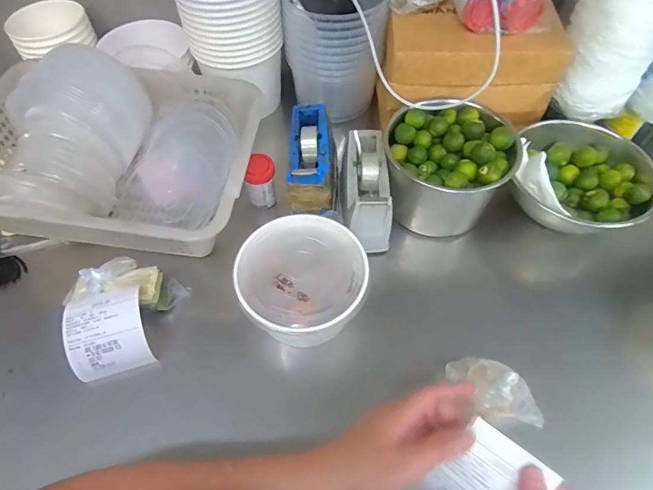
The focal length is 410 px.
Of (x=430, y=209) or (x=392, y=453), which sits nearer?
(x=392, y=453)

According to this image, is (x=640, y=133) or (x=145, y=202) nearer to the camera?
(x=145, y=202)

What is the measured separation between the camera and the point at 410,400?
31.6cm

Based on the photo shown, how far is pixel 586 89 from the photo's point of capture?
20.27 inches

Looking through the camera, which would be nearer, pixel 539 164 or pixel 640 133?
pixel 539 164

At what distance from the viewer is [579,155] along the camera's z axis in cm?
53.7

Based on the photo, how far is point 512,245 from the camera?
597 millimetres

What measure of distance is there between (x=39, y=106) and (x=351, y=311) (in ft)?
1.449

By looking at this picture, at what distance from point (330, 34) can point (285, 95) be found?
16.6 cm

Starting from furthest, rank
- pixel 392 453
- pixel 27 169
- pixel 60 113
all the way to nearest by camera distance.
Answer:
pixel 60 113 → pixel 27 169 → pixel 392 453

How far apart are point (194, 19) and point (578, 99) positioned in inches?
19.58

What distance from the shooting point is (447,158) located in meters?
0.505

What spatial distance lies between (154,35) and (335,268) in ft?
1.497

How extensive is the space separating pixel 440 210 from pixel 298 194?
0.185 m

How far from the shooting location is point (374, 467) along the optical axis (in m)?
0.294

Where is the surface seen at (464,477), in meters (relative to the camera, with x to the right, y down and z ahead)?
(0.106, 0.179, 0.324)

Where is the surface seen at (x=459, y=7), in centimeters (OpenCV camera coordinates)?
(16.4, -29.3, 51.9)

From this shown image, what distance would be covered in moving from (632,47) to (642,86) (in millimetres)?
85

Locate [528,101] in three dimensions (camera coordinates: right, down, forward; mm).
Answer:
(258, -185, 542)

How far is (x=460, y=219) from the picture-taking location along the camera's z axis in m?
0.540

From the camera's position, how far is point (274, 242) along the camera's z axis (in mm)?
441

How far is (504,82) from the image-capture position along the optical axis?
0.518m

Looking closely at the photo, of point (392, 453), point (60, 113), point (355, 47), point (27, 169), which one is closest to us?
point (392, 453)
